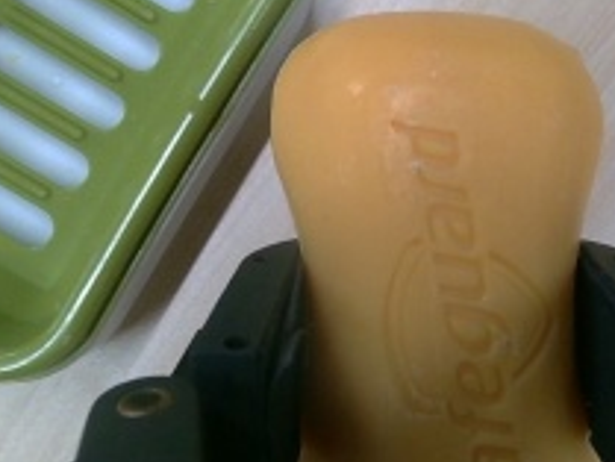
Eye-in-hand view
- Looking at this photo, what's the depth of the orange soap bar near (436, 295)? Reply in plain English.
- I'd say 7.9cm.
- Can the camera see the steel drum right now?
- No
- Which one is closer up, pixel (63, 63) or pixel (283, 378)? Reply in plain English.
- Closer: pixel (283, 378)
- i need the depth for pixel (434, 69)
Reply in plain English.
- Around 7.8cm.
- If I'm looking through this camera, how far away is the green soap dish near (30, 119)? Reply in plain English.
- The depth is 16.9cm.
